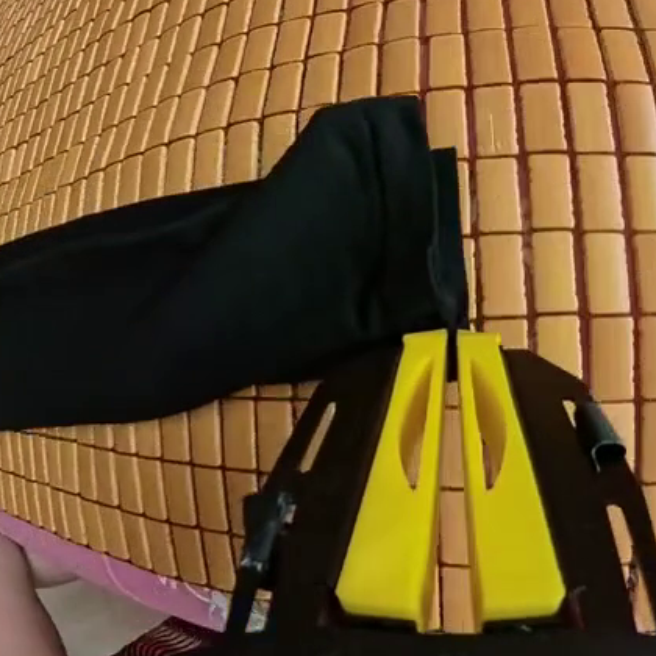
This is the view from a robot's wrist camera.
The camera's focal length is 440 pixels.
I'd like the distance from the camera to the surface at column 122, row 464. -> about 284 mm
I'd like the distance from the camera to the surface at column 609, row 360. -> about 165 mm
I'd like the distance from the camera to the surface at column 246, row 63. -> about 265 mm
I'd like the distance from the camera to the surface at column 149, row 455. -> about 272 mm
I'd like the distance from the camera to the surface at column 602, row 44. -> about 172 mm
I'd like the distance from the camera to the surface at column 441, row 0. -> about 213 mm
